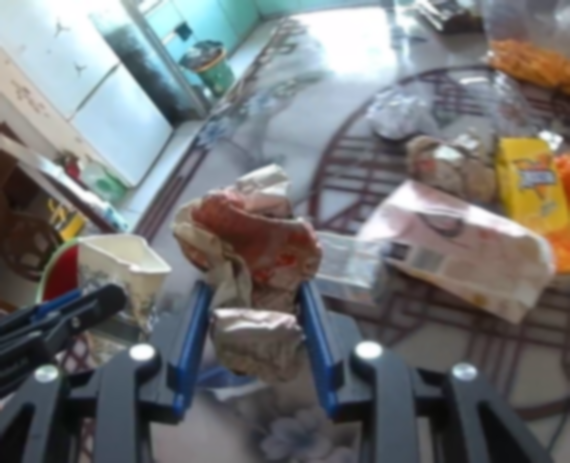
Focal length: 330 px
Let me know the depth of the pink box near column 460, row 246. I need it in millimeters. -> Looks like 211 millimeters.
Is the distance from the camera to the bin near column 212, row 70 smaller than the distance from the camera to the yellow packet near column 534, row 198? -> Nope.
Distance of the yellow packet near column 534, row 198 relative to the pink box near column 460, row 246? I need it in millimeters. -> roughly 91 millimeters
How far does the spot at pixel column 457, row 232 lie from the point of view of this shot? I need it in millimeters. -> About 208 millimeters from the camera.
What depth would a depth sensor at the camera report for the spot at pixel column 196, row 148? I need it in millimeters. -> Depth: 477 millimeters.
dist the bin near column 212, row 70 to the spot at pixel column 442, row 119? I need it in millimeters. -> Roughly 1855 millimeters in a straight line.
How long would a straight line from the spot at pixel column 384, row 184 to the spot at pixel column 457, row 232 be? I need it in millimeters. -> 130 millimeters
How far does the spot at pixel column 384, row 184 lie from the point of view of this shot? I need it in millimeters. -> Roughly 326 millimeters from the viewpoint.
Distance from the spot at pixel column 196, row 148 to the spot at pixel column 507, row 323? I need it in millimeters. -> 462 millimeters
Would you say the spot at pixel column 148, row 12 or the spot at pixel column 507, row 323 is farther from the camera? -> The spot at pixel column 148, row 12 is the farther one.
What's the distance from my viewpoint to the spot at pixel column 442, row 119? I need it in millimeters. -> 340 millimeters or so.
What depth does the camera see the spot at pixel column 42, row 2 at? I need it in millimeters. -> It's about 956 millimeters away.
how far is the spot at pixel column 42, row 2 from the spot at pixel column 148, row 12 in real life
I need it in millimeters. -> Around 728 millimeters.
